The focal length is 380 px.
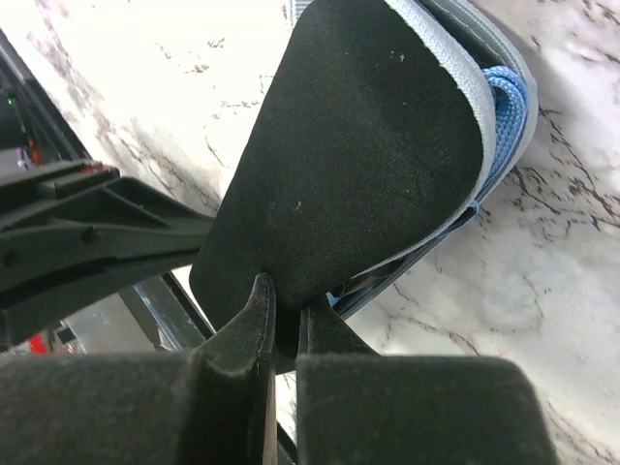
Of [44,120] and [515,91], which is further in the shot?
[44,120]

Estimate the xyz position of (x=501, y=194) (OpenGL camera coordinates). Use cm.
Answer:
(6.5, 1.4, -12.9)

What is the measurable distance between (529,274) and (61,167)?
232mm

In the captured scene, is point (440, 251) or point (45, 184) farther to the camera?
point (45, 184)

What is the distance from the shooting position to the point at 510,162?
106 mm

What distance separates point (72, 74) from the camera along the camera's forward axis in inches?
12.71

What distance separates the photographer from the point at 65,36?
30.5 centimetres

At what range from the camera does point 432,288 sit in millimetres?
162

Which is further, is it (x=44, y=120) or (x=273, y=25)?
(x=44, y=120)

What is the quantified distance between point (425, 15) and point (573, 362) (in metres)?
0.13

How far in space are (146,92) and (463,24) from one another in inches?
8.50

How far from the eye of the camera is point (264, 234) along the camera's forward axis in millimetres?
137

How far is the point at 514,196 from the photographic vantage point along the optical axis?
0.13 meters

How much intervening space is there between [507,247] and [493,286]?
1.7 cm

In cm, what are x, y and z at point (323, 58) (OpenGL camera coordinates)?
(0.3, 4.9, -10.6)

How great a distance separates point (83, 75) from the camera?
1.011 ft

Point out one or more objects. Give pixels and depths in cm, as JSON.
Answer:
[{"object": "light-blue strap", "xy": [506, 102], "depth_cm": 9.9}]

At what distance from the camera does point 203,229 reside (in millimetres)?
220
